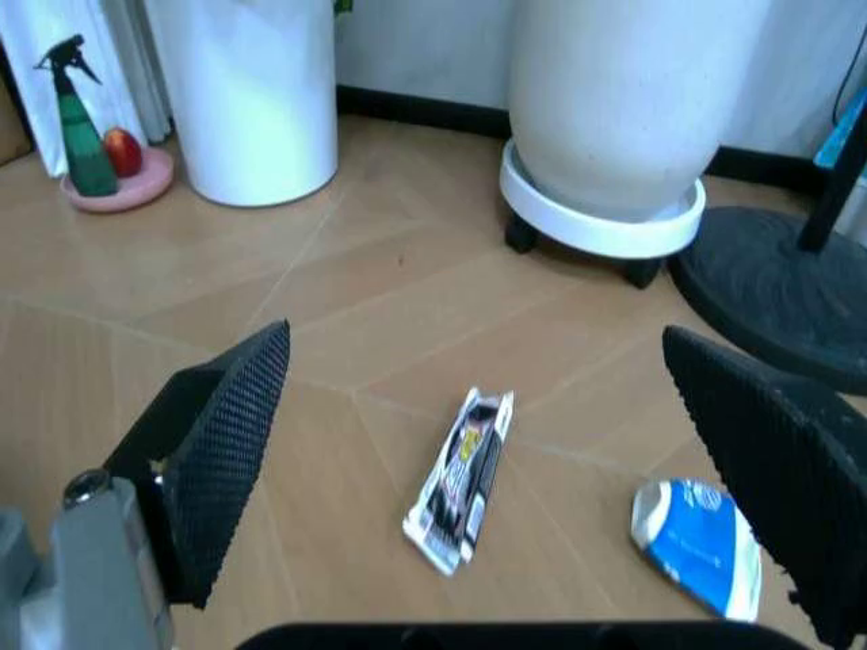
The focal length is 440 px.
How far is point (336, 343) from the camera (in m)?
0.683
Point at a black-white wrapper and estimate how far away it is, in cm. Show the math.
Pixel: (462, 475)
Endpoints: (431, 470), (492, 487)
Apparent size = sqrt((492 - 431)**2 + (487 - 470)**2) = 63 px
True size ~ 7.4 cm
Depth = focal length * true size / apparent size = 440 * 7.4 / 63 = 51.7 cm
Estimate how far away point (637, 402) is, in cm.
62.7
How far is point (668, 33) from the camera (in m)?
0.592
